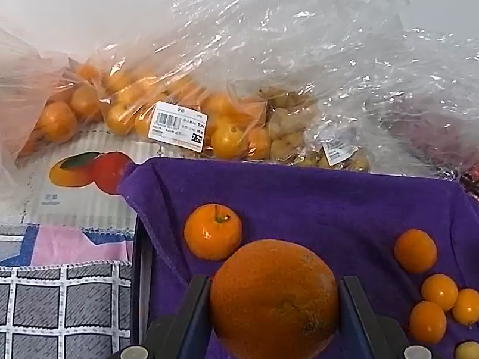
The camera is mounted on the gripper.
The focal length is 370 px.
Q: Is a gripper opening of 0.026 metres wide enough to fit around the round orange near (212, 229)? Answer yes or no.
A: no
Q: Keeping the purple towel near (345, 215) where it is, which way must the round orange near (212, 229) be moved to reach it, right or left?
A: right
